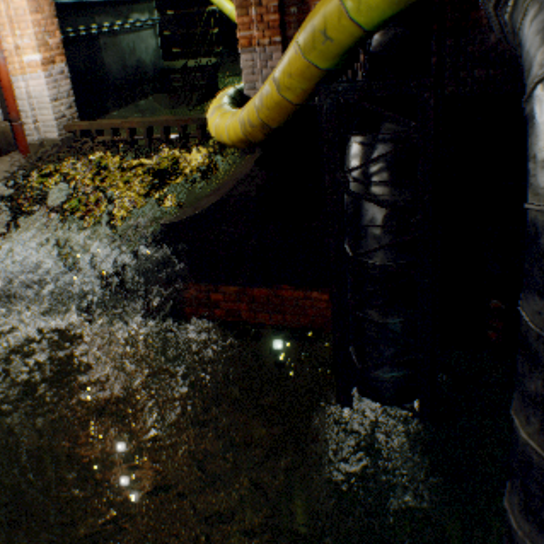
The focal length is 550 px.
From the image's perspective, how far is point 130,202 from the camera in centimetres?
707

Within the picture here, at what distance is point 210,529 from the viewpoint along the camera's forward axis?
24.7 ft

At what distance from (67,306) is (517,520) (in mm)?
5520

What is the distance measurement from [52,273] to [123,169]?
91.6 inches

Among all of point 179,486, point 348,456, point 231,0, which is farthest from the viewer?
point 231,0

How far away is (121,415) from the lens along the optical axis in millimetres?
7606

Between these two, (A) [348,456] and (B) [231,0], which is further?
(B) [231,0]

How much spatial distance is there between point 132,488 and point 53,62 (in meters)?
6.49

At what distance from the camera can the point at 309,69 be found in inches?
154

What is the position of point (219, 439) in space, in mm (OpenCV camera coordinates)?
(-694, 2021, 6994)

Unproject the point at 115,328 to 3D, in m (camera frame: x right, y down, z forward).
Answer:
(-2.01, 0.68, 6.89)

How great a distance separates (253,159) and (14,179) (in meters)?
3.50

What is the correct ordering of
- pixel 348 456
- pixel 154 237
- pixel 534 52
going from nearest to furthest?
pixel 534 52, pixel 348 456, pixel 154 237

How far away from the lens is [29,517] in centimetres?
819

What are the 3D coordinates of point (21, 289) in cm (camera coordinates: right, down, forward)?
(-325, 20, 687)

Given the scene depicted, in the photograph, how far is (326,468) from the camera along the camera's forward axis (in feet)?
22.0

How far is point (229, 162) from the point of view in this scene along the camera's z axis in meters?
7.49

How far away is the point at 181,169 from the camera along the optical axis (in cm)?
803

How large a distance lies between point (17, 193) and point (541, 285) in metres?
6.90

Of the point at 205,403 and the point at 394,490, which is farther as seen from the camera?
the point at 205,403

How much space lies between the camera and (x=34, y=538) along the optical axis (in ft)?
26.3

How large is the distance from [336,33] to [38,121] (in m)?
6.27
